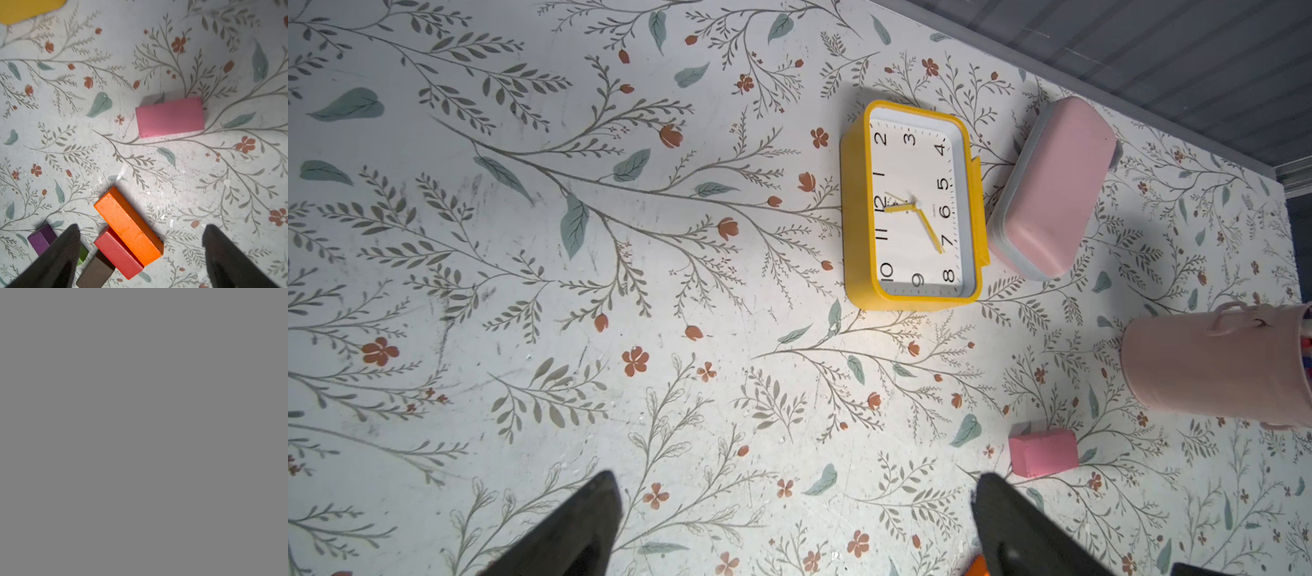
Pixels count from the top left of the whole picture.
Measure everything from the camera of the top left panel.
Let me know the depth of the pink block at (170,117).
14.7 centimeters.

